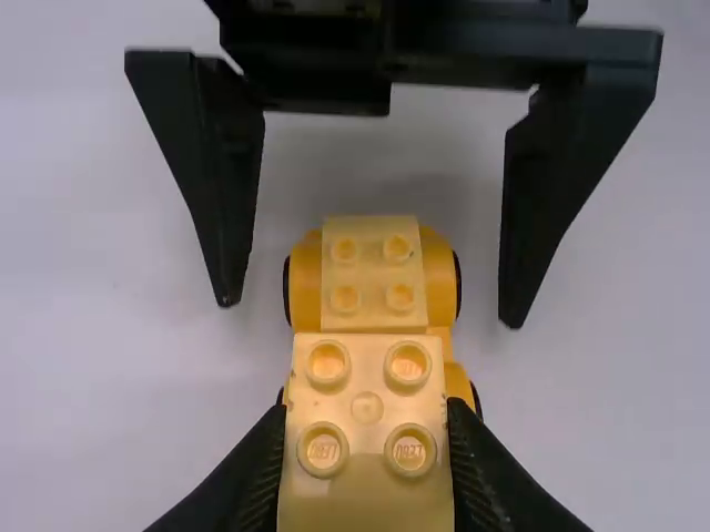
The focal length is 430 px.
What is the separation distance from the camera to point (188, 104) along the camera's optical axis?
115 mm

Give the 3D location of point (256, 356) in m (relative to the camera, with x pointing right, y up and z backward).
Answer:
(-0.040, -0.032, -0.162)

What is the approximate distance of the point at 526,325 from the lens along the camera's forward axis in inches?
6.56

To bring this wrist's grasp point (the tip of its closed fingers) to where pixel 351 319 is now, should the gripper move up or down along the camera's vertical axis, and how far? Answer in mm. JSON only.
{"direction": "up", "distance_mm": 20}

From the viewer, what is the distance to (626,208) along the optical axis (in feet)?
0.631

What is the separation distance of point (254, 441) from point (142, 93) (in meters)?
0.095

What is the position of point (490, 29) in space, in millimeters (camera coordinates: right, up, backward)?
(31, 59, -104)

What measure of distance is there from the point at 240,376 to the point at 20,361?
0.084m

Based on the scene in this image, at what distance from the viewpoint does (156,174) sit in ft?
0.671

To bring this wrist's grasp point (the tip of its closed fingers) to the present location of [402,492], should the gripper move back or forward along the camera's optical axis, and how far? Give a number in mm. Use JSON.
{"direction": "back", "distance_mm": 18}

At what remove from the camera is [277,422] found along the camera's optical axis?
0.081 m

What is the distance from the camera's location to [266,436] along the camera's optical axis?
0.247 feet

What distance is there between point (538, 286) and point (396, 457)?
7.6cm

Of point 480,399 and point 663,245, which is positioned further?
point 663,245

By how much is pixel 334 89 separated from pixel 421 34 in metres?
0.052

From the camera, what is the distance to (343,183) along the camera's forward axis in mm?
201

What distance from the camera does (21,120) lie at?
223 mm

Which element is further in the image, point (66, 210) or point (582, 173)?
point (66, 210)

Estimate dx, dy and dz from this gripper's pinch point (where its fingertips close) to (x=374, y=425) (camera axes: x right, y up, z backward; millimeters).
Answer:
(1, 5, 12)

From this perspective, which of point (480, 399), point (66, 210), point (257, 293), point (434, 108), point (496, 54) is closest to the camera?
point (496, 54)

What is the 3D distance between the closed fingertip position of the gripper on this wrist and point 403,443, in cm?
1.5

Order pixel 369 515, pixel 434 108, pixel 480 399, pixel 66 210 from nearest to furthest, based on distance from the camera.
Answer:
pixel 369 515, pixel 480 399, pixel 66 210, pixel 434 108

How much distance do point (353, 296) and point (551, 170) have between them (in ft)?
0.218

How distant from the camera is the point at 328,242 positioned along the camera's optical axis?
0.140 m

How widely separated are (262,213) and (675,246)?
0.179 metres

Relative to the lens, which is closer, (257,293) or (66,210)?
(257,293)

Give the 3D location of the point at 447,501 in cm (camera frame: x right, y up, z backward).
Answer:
(1.5, -4.2, -7.8)
